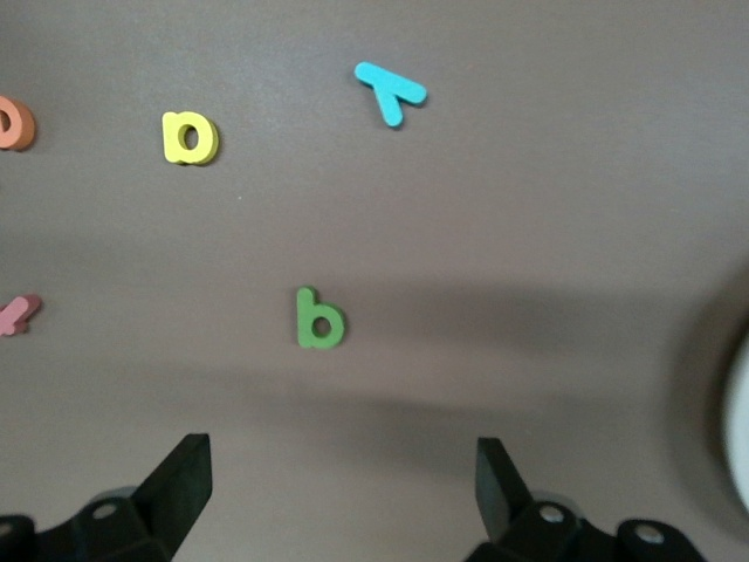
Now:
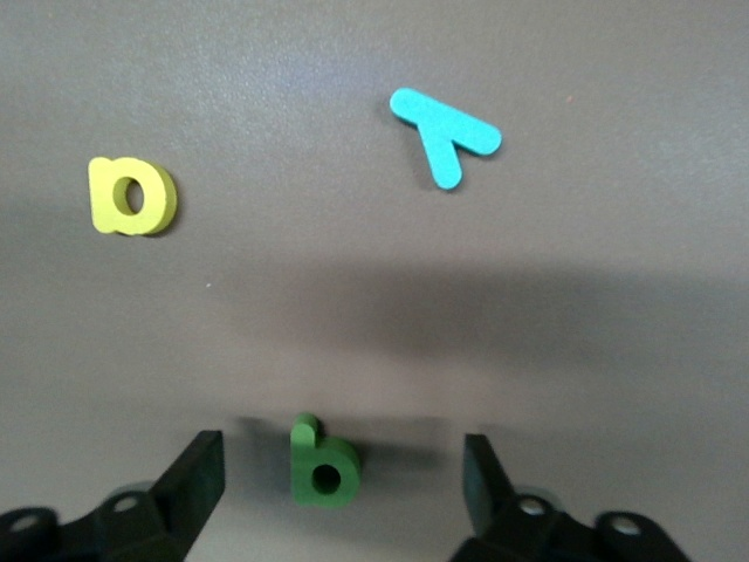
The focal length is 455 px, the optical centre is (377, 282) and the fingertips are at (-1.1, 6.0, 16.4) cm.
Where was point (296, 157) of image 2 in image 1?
[296, 110]
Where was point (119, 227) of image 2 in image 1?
[182, 158]
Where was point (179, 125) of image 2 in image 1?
[220, 91]
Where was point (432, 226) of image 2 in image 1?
[386, 153]
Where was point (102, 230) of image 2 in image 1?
[170, 160]
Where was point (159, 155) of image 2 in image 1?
[207, 110]
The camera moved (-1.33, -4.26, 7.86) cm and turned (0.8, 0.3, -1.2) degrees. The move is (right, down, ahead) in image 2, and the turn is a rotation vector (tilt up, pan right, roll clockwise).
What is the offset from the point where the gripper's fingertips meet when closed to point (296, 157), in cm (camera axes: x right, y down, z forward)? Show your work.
Match in image 1: (296, 110)
Lens distortion: small
Corrected for the turn = (296, 110) rotated by (-0.8, -0.3, 1.2) degrees = (298, 115)
Shift in y = 115 − 157 = -42 px
Pixels from centre = 115 − 282 = -167 px
Depth = (focal length × move down − pixels from centre × move ahead) ÷ shift = (455 × (-4.26) − (-167) × 7.86) ÷ (-42) = (-1938.3 − (-1312.62)) ÷ (-42) = -625.68 ÷ (-42) = 14.9 cm
Right of the camera = (x − centre x) × depth ÷ focal length = (296 − 377) × 14.9 ÷ 455 = -2.7 cm
Down from the camera = (y − centre y) × depth ÷ focal length = (157 − 282) × 14.9 ÷ 455 = -4.1 cm
From the fingertips = (right, down, depth) − fingertips = (-2.7, -4.1, 14.9) − (-1.1, 6.0, 16.4) = (-1.6, -10.1, -1.5) cm
Would the fingertips close on that exact spot? no
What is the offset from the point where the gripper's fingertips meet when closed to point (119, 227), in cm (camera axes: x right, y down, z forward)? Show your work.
Match in image 1: (182, 158)
Lens distortion: small
Corrected for the turn = (182, 158) rotated by (-0.8, -0.3, 1.2) degrees = (182, 160)
Shift in y = 160 − 227 = -67 px
Pixels from centre = 160 − 282 = -122 px
Depth = (focal length × move down − pixels from centre × move ahead) ÷ shift = (455 × (-4.26) − (-122) × 7.86) ÷ (-67) = (-1938.3 − (-958.92)) ÷ (-67) = -979.38 ÷ (-67) = 14.6 cm
Right of the camera = (x − centre x) × depth ÷ focal length = (119 − 377) × 14.6 ÷ 455 = -8.3 cm
Down from the camera = (y − centre y) × depth ÷ focal length = (227 − 282) × 14.6 ÷ 455 = -1.8 cm
From the fingertips = (right, down, depth) − fingertips = (-8.3, -1.8, 14.6) − (-1.1, 6.0, 16.4) = (-7.2, -7.8, -1.8) cm
Would the fingertips close on that exact spot? no
